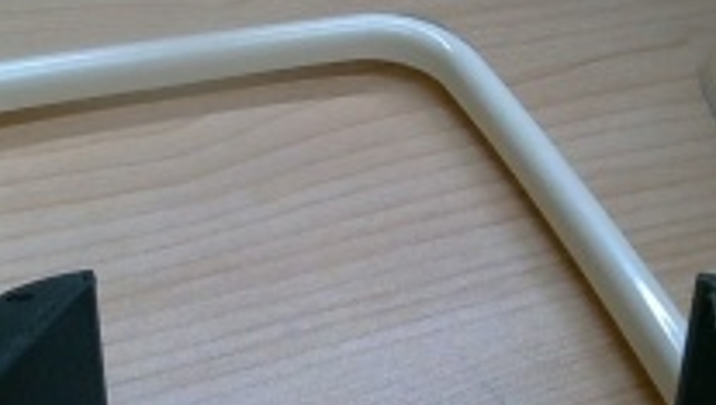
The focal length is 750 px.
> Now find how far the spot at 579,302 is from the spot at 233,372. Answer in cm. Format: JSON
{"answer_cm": 7.8}
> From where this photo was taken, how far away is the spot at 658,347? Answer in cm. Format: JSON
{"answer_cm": 14.8}
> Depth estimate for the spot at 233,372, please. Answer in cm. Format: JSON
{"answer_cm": 14.6}
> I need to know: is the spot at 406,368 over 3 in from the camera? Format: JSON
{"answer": true}
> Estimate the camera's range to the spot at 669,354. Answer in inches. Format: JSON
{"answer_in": 5.8}
